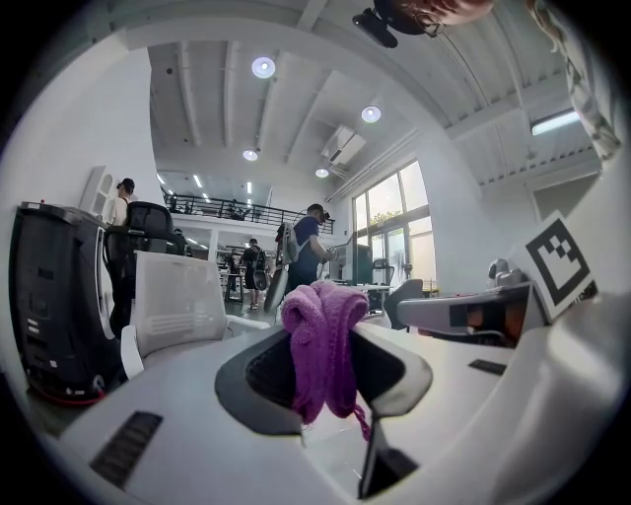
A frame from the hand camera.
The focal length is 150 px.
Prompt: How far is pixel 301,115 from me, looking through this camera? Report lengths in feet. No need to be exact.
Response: 13

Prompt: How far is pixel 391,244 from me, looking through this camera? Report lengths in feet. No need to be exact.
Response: 15

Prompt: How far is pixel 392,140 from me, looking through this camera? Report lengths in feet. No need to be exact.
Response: 12

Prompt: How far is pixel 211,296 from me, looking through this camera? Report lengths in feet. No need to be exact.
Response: 2

